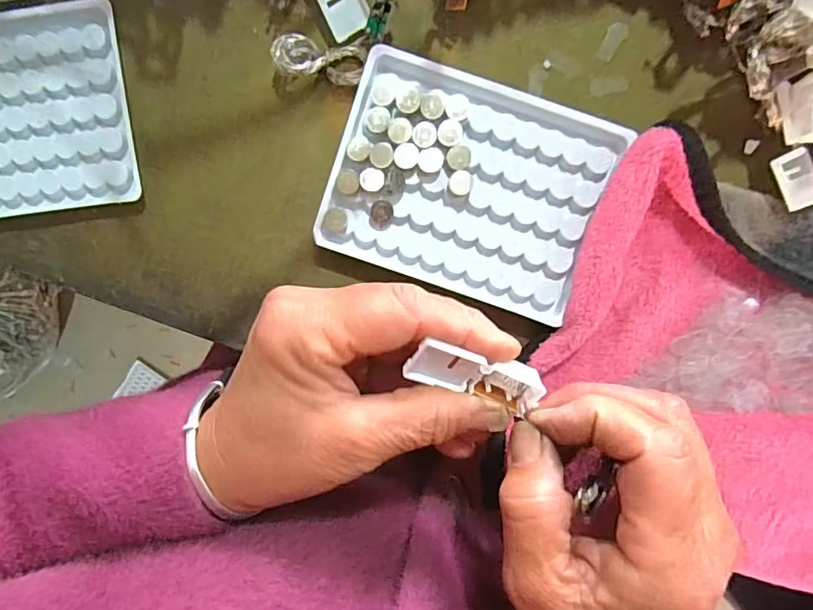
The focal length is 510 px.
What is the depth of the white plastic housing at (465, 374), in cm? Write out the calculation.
Endpoints: (412, 354), (544, 396)
Physical size: about 5.4 cm
Apparent size = sqrt((544 - 412)^2 + (396 - 354)^2) = 139 px
Depth = focal length * physical size / apparent size = 510 * 5.4 / 139 = 19.8 cm
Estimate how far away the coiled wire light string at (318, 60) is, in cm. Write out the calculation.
Endpoints: (270, 54), (365, 63)
Physical size: about 4.5 cm
Apparent size = sqrt((365 - 270)^2 + (63 - 54)^2) = 95 px
Depth = focal length * physical size / apparent size = 510 * 4.5 / 95 = 24.2 cm
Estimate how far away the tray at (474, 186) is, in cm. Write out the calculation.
Endpoints: (339, 141), (586, 226)
Physical size: about 12.3 cm
Apparent size = sqrt((586 - 339)^2 + (226 - 141)^2) = 261 px
Depth = focal length * physical size / apparent size = 510 * 12.3 / 261 = 24.0 cm
